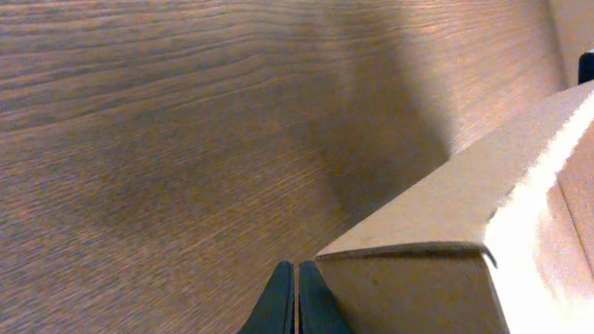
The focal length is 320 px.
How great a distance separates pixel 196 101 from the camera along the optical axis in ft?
0.493

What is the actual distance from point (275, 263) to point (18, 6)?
5.95 inches

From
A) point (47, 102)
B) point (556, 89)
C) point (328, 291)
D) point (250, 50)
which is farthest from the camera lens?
point (556, 89)

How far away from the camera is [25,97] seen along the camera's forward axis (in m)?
0.111

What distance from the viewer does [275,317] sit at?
0.204 feet

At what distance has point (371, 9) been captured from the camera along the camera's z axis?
248 mm

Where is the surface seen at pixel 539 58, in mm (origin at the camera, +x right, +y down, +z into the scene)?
(432, -194, 550)

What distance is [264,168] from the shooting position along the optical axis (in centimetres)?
17.0

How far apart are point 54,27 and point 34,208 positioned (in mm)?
68

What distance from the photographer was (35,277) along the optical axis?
108mm

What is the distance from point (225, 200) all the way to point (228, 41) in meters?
0.083

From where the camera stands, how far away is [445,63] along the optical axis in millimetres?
318

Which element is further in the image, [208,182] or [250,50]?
[250,50]

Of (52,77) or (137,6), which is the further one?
(137,6)

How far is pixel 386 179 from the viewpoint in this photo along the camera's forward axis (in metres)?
0.235

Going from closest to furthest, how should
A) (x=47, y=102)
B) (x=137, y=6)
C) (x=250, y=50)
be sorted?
(x=47, y=102), (x=137, y=6), (x=250, y=50)

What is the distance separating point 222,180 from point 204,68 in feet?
0.184

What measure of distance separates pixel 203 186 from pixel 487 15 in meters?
0.451

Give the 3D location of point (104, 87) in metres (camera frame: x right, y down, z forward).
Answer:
(-0.078, -0.032, 0.127)

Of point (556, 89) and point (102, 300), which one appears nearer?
point (102, 300)

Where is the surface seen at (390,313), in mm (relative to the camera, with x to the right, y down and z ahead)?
(20, 32, 69)

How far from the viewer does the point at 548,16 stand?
0.633 m

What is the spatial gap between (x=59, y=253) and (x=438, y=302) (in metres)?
0.124
